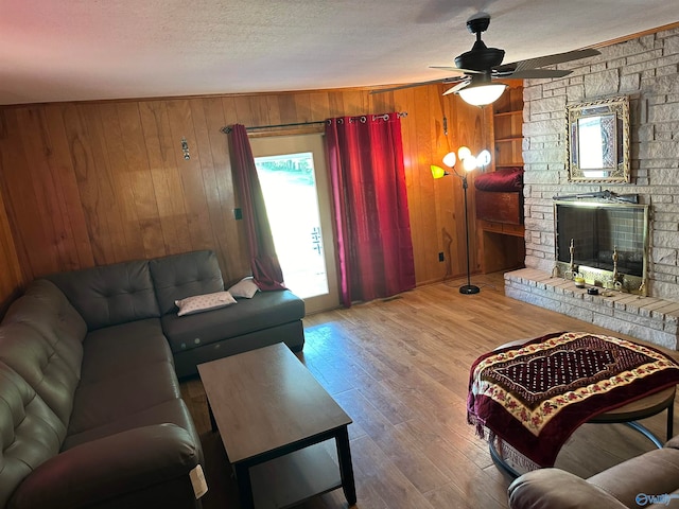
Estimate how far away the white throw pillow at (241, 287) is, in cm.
434.4
